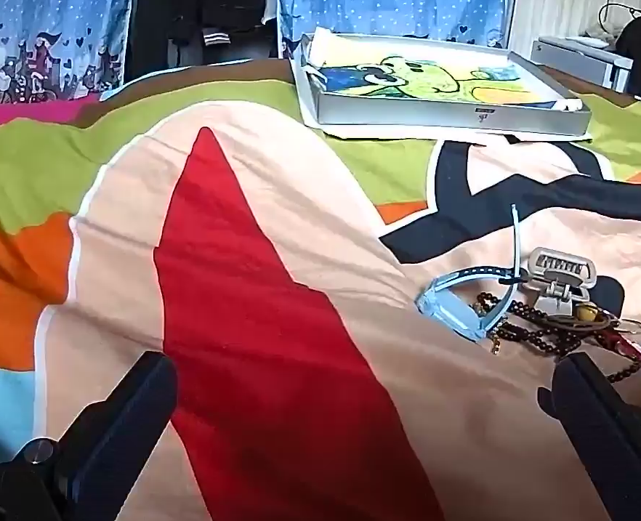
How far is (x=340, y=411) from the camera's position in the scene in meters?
0.221

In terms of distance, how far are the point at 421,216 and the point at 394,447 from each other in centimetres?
23.7

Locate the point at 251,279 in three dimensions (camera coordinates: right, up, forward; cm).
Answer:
(-4.7, -1.3, 30.1)

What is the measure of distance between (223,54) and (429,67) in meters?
0.824

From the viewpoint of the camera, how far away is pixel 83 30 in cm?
95.9

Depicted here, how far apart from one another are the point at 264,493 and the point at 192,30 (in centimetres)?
117.1

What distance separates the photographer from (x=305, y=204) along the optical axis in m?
0.386

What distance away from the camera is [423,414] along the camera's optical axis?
0.218m

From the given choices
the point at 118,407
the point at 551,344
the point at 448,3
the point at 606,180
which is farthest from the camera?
the point at 448,3

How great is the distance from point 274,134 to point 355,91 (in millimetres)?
141

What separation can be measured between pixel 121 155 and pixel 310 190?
0.184 meters

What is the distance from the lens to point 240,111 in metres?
0.436

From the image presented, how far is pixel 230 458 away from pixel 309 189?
0.859 ft

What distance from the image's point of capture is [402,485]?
0.606ft

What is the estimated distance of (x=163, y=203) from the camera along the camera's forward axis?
0.356 meters

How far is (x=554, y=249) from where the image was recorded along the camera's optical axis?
36.6 centimetres

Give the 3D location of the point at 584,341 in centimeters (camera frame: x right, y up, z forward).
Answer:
(18.7, -6.1, 27.5)

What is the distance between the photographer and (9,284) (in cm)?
25.6

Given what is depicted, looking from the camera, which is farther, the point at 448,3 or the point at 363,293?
the point at 448,3

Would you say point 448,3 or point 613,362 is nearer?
point 613,362

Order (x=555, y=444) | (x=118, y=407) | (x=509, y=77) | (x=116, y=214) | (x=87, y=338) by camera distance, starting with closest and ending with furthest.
(x=118, y=407) < (x=555, y=444) < (x=87, y=338) < (x=116, y=214) < (x=509, y=77)

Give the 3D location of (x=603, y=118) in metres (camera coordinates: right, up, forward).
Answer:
(0.396, 0.196, 0.511)

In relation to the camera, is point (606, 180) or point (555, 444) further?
point (606, 180)
